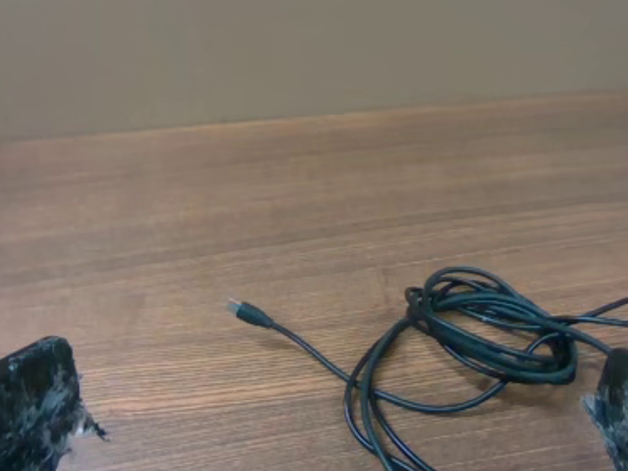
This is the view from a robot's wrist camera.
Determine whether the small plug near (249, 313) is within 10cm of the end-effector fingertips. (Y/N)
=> N.
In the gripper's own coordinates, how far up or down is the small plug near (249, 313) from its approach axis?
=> Down by 15.1cm.
